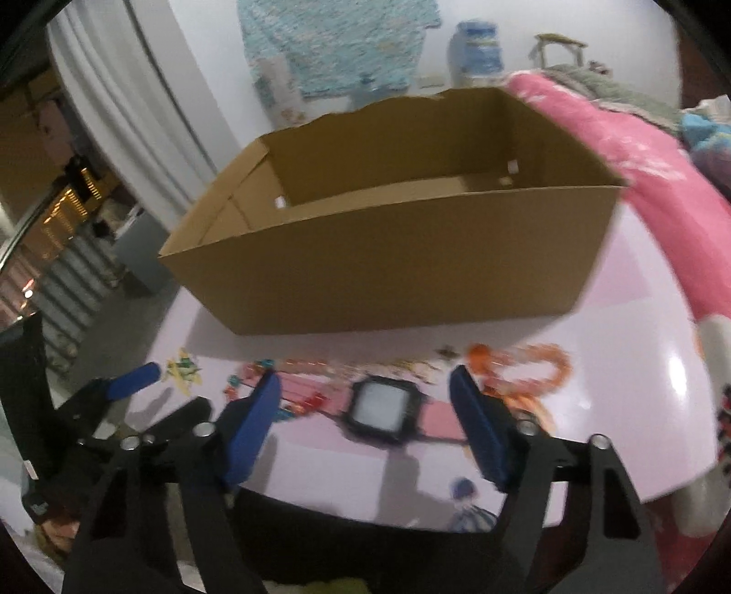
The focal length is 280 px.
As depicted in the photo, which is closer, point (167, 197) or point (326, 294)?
point (326, 294)

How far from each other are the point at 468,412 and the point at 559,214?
0.327ft

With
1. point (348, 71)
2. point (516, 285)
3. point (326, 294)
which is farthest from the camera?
point (348, 71)

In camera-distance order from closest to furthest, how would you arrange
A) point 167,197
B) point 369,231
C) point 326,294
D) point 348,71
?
1. point 369,231
2. point 326,294
3. point 167,197
4. point 348,71

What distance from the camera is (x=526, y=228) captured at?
0.116 meters

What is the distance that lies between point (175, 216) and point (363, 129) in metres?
1.375

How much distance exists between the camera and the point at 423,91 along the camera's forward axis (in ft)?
5.004

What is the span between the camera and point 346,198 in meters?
0.337

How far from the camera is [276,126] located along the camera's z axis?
5.629 feet

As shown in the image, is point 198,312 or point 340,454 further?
point 198,312

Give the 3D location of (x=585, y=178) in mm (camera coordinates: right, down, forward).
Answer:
(134, -74, 117)

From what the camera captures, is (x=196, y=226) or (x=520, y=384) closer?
(x=520, y=384)

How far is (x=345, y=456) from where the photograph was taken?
0.537 feet

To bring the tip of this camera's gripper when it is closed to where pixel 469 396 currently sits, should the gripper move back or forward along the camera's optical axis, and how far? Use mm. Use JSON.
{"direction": "back", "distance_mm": 40}

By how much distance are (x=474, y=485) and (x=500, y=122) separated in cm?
33.8

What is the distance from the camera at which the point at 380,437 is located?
155mm

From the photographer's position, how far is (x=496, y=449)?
0.063 meters

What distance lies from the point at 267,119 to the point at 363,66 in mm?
796

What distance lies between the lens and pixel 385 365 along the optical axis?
195 mm

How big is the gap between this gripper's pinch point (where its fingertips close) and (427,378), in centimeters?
6.9

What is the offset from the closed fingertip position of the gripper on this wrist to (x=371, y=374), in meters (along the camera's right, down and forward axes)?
(0.005, 0.015, 0.065)

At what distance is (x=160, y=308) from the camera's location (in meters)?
1.193

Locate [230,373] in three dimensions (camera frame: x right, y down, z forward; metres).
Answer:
(-0.118, 0.065, 0.228)

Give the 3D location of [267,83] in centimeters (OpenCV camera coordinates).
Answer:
(-66.0, -151.5, 143.6)

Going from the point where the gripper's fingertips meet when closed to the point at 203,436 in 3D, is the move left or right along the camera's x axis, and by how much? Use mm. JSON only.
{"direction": "left", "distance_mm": 50}

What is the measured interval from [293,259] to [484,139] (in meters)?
0.268

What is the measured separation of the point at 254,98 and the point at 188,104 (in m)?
0.509
